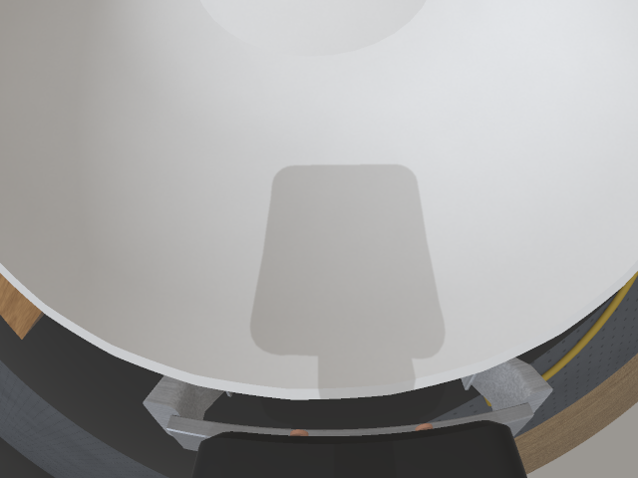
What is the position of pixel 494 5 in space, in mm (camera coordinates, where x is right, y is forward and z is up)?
(48, 56, 64)

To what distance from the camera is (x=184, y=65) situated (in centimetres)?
6.8

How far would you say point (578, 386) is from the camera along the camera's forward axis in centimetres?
15.9

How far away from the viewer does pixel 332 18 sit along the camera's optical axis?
0.217ft

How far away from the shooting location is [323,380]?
42 millimetres

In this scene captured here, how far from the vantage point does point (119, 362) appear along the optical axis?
0.455ft

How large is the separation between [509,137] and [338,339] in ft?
0.192

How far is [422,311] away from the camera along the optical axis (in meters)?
0.049

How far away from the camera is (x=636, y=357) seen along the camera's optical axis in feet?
4.304

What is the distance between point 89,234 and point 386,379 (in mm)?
60

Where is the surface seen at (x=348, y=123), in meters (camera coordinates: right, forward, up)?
(0.007, 0.073, 0.029)

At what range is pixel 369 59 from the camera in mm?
71

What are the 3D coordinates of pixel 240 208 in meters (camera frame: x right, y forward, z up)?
(-0.017, 0.065, 0.007)

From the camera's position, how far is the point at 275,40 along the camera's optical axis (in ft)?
0.227
